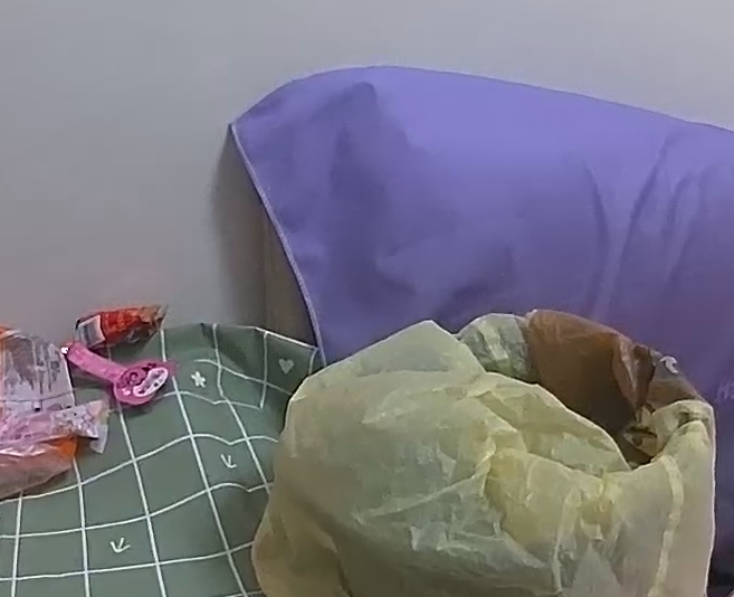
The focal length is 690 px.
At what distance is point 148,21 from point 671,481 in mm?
510

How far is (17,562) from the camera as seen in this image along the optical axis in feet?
1.233

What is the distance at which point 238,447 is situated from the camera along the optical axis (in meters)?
0.488

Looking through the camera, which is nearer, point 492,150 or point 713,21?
point 492,150

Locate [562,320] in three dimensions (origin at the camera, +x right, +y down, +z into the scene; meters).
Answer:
(0.120, 0.009, 0.414)

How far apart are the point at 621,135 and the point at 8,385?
0.588m

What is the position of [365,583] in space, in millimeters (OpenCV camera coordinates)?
(1, 132, 305)

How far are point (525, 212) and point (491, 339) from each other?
0.531ft

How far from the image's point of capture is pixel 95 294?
0.572 m

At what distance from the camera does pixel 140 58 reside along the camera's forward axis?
0.538 m

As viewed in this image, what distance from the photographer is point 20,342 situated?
49.9cm

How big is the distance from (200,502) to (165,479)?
0.116 ft

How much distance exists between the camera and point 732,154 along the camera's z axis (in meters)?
0.709

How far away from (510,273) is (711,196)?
0.913 feet

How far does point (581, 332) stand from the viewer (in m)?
0.398

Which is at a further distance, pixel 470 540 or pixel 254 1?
pixel 254 1

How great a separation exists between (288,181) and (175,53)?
0.149 m

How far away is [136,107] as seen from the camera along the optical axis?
547 millimetres

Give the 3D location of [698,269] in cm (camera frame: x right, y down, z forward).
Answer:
(32.1, -4.3, 61.8)

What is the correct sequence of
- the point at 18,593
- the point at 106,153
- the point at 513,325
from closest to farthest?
1. the point at 18,593
2. the point at 513,325
3. the point at 106,153

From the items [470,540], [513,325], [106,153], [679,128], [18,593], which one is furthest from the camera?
[679,128]

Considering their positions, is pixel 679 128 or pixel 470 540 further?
pixel 679 128

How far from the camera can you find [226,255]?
0.609 metres
